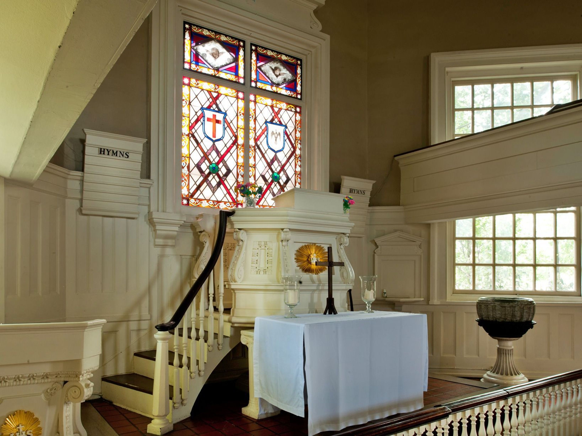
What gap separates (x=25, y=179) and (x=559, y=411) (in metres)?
4.24

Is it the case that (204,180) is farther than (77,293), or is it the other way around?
(204,180)

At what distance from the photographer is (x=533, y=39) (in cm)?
601

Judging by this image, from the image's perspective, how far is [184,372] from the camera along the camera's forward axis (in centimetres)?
352

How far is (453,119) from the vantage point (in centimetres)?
621

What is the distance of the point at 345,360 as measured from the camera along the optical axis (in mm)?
3312

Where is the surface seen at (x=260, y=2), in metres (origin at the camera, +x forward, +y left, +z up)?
(5.64, 0.35, 2.51)

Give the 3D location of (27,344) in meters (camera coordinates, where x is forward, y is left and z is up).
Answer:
(2.25, 1.22, -0.59)

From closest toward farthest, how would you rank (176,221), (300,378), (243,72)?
(300,378), (176,221), (243,72)

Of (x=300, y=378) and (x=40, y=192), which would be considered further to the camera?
(x=40, y=192)

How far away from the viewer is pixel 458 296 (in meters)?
5.95

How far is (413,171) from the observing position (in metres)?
5.98

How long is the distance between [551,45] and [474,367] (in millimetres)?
3964

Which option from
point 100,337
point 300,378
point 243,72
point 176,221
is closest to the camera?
point 100,337

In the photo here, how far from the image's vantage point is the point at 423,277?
19.6 ft

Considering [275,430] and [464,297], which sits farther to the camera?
[464,297]

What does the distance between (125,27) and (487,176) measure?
14.7 feet

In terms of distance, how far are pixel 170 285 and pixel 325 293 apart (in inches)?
63.4

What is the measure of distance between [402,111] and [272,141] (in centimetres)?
182

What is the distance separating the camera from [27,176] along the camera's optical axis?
3354mm

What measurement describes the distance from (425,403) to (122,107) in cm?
381

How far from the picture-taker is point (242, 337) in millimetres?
3766

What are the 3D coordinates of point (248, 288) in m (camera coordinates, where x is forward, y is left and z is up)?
(3.83, 0.34, -0.56)
